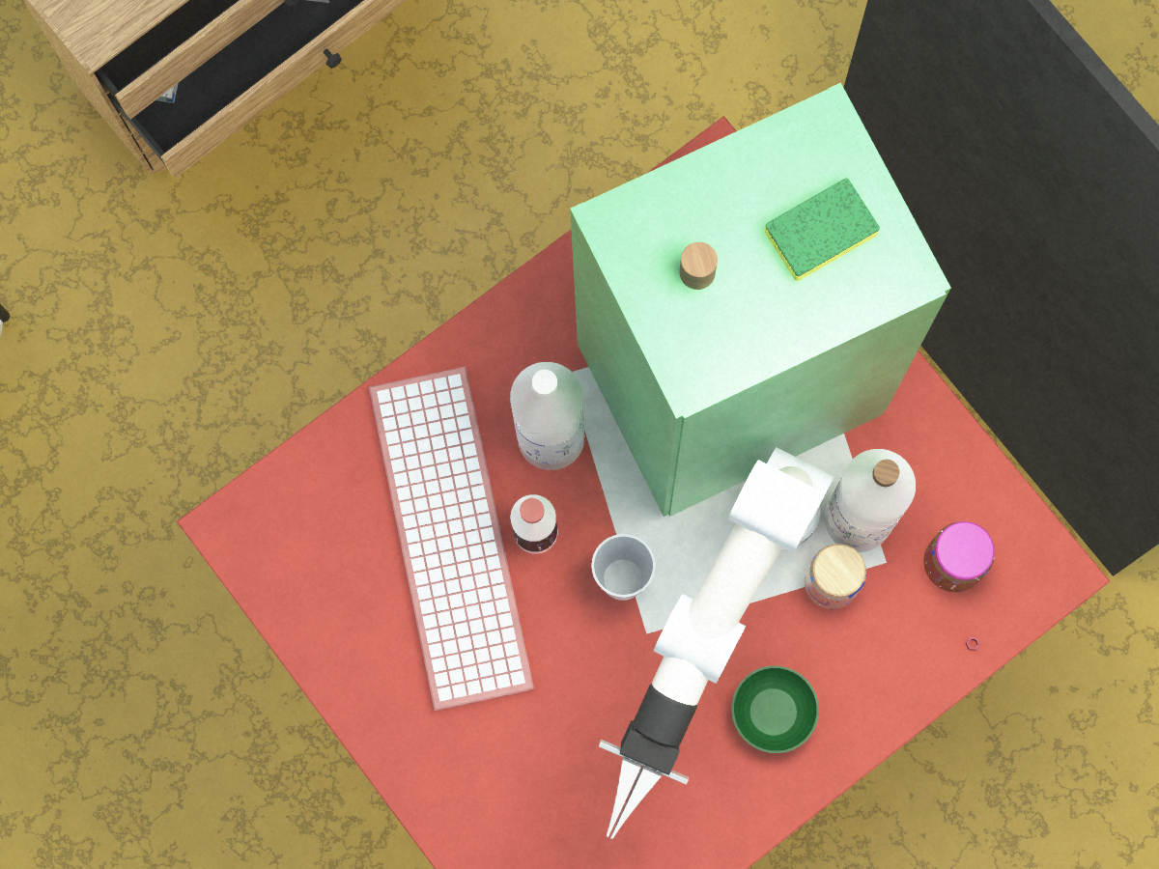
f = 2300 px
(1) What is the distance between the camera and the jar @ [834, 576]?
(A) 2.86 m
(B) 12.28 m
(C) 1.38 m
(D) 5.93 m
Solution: A
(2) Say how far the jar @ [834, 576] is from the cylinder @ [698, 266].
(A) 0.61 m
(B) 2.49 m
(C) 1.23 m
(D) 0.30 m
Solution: A
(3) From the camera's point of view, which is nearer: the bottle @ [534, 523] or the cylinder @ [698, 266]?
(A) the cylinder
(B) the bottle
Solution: A
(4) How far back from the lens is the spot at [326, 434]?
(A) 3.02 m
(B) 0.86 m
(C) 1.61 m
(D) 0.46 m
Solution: A
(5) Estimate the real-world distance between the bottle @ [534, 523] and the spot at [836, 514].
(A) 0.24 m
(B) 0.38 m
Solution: B
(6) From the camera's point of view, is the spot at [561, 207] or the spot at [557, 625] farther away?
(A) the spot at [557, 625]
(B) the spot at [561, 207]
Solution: B
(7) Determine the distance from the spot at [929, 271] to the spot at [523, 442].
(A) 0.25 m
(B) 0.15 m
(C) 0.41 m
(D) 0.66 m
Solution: D
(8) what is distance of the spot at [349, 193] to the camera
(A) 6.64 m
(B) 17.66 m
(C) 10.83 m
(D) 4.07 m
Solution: D
